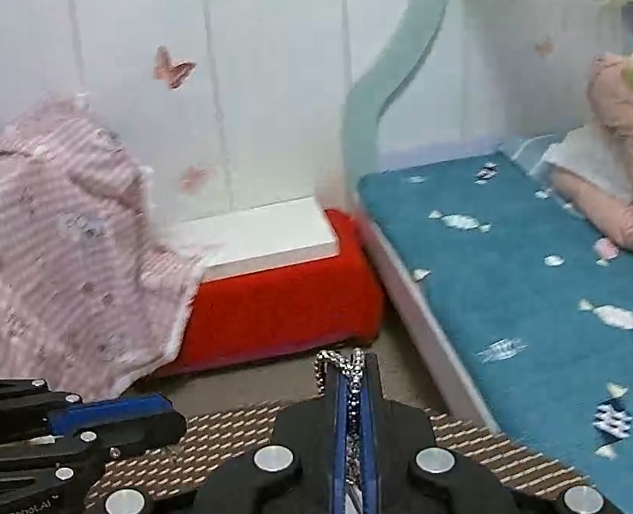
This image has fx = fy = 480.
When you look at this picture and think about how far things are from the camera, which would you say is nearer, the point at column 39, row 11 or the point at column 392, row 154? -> the point at column 39, row 11
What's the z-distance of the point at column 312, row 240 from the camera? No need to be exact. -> 1.3 metres
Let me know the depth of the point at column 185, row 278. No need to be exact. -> 1.2 metres
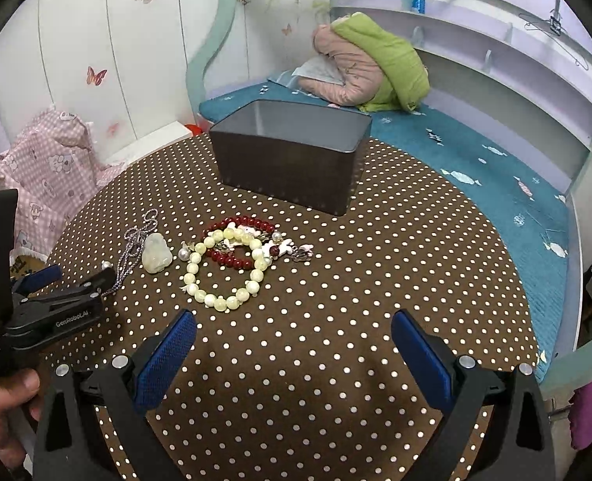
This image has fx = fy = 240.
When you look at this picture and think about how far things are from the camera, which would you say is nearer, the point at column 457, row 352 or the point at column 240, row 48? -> the point at column 457, row 352
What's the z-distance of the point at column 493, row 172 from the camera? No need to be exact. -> 0.8 metres
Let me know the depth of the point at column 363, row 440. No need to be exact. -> 0.1 metres
